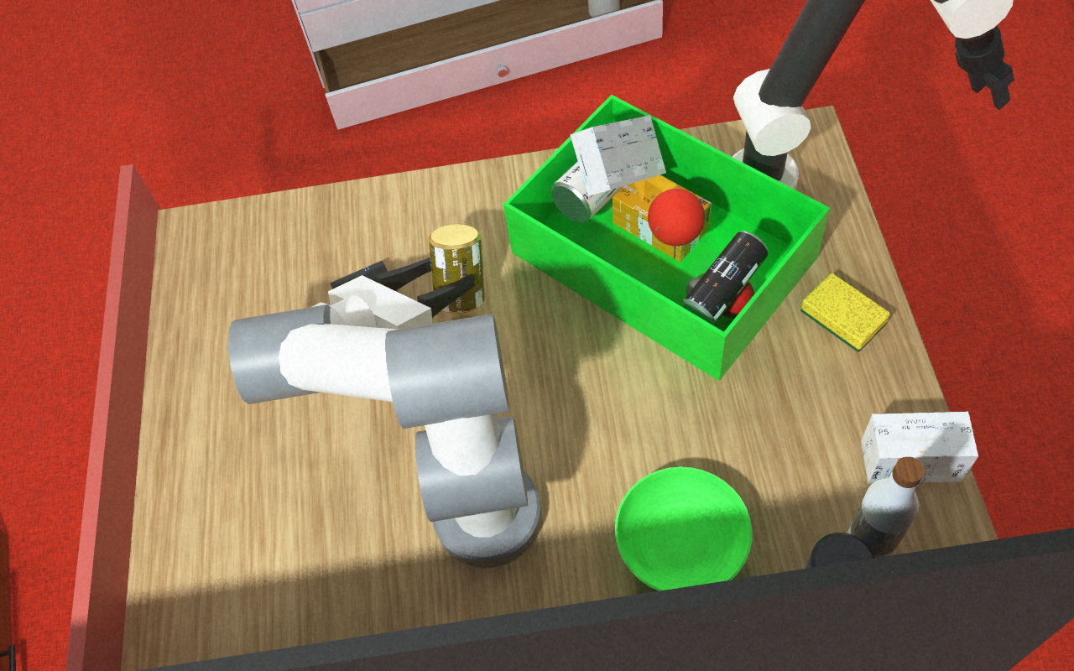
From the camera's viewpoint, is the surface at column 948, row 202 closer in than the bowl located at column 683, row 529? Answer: No.
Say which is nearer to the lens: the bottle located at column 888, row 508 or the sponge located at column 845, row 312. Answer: The bottle.
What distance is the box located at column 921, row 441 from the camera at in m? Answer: Approx. 1.3 metres.
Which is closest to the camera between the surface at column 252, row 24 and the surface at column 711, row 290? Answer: The surface at column 711, row 290.
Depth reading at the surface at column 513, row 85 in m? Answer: Approx. 2.7 metres.
